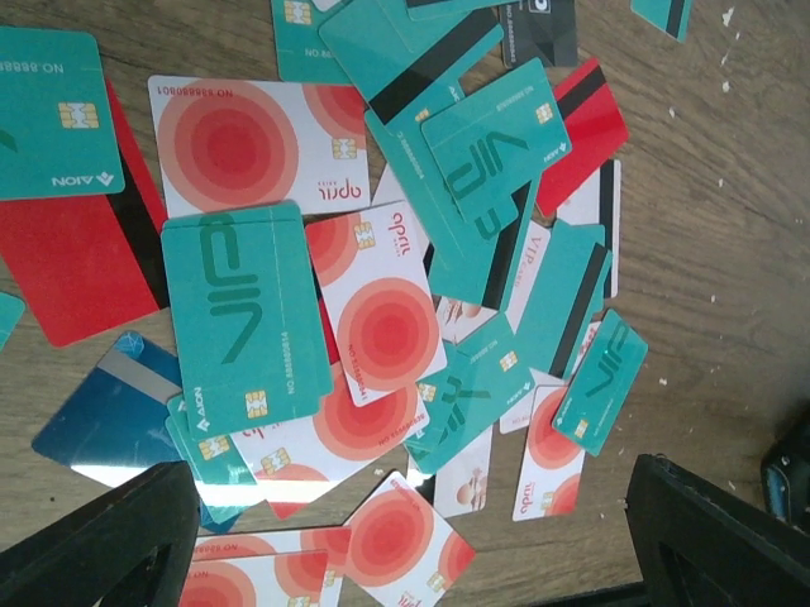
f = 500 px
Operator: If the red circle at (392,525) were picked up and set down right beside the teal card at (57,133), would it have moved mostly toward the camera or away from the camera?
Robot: Toward the camera.
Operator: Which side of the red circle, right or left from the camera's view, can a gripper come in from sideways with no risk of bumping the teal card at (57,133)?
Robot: Right.
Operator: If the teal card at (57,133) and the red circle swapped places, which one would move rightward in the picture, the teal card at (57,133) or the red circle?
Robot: The teal card.
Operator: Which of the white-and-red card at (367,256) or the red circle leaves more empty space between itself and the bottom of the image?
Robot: The white-and-red card.
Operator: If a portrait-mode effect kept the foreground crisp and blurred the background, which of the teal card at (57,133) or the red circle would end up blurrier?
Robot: The red circle.
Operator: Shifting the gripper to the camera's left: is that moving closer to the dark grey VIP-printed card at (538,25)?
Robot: No.
